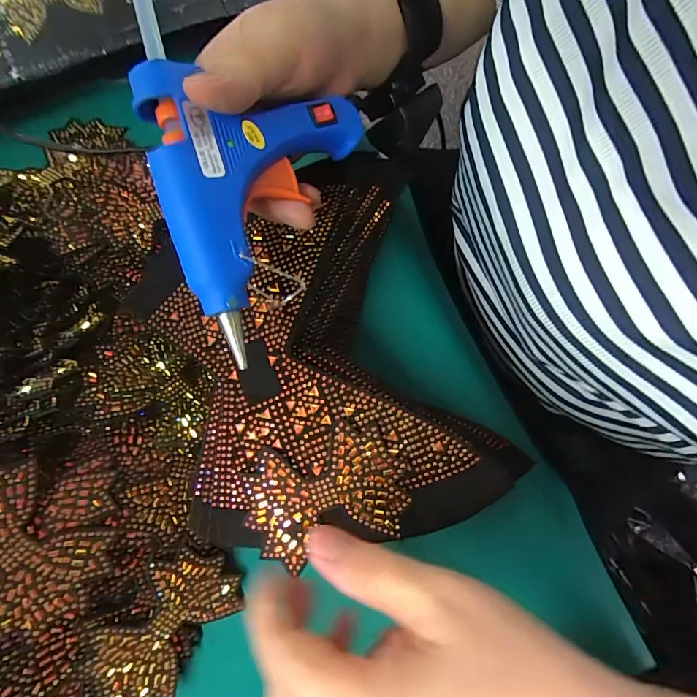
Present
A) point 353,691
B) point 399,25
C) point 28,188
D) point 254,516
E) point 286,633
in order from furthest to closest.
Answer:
point 28,188 → point 399,25 → point 254,516 → point 286,633 → point 353,691

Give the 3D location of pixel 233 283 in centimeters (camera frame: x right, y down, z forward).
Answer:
(-4.8, -2.7, 17.9)

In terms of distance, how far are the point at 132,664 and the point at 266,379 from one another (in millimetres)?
168

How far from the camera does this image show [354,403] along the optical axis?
0.720 ft

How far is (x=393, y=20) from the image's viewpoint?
23.8 centimetres

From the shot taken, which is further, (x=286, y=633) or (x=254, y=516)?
(x=254, y=516)

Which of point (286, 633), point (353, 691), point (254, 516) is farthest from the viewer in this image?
point (254, 516)

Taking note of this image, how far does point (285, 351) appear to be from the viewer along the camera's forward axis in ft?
0.74

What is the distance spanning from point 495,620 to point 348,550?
0.06m

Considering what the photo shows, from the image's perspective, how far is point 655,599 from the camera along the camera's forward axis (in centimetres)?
66.7

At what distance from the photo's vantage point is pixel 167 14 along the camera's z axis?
30.7cm

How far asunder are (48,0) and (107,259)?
21.2 centimetres

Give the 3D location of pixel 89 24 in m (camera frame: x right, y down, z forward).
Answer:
(-0.186, -0.232, 0.309)

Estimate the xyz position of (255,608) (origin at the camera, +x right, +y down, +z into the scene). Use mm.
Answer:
(-36, 100, 167)

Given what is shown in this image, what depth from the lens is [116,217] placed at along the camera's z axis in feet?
0.89

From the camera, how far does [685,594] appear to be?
0.66m

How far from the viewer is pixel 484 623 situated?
0.461 feet

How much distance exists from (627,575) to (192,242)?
849 mm

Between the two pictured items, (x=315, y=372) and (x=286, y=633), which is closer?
(x=286, y=633)

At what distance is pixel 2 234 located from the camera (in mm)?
260

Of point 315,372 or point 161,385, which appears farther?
point 161,385

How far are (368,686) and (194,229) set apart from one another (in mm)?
172

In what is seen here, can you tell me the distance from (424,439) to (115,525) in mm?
169
